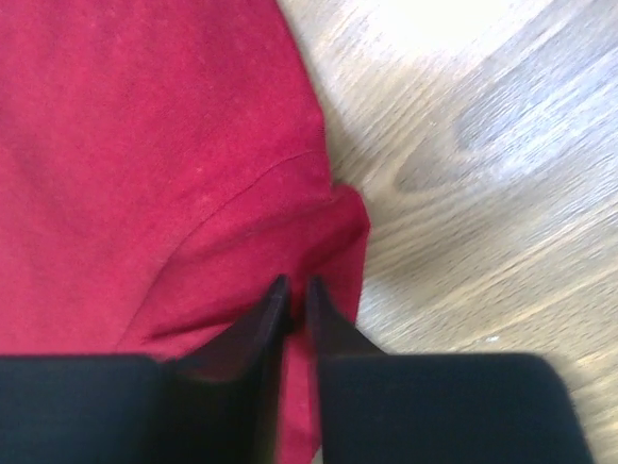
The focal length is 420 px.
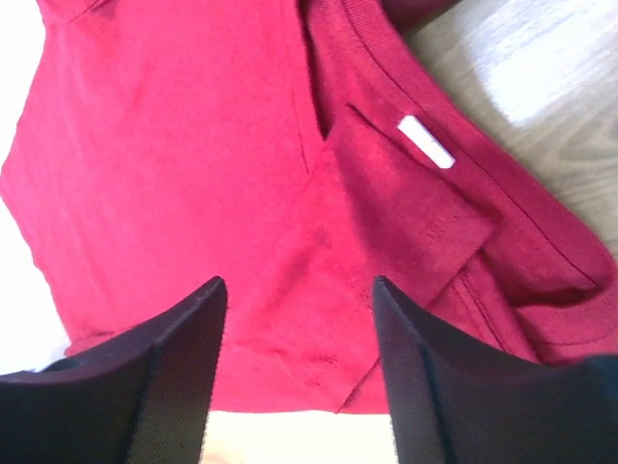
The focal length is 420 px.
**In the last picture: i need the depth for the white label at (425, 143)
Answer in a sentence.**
The distance from the camera to the white label at (425, 143) is 17.7 cm.

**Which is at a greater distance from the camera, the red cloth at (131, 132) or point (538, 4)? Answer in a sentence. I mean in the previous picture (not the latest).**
Looking at the red cloth at (131, 132) and point (538, 4), the one further back is the red cloth at (131, 132).

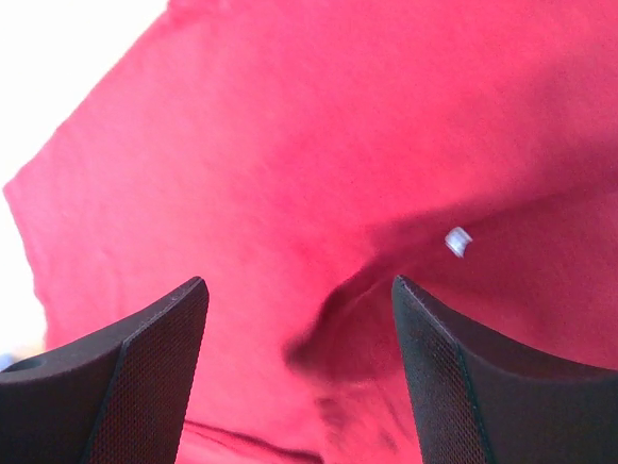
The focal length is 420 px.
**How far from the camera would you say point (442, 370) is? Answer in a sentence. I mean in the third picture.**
In camera coordinates, point (442, 370) has a depth of 8.9 cm.

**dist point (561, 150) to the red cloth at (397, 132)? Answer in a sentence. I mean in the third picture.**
The 3D distance between point (561, 150) and the red cloth at (397, 132) comes to 5.9 cm.

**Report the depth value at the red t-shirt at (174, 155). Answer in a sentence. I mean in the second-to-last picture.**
The photo places the red t-shirt at (174, 155) at a depth of 30.8 cm.

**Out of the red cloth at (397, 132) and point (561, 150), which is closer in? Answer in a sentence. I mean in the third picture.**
Between the red cloth at (397, 132) and point (561, 150), the lens is nearest to point (561, 150).

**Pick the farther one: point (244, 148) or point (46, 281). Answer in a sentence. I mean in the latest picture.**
Seen from the camera, of point (244, 148) and point (46, 281) the further one is point (46, 281).

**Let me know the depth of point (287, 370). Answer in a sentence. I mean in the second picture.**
Point (287, 370) appears at a camera distance of 31.1 cm.

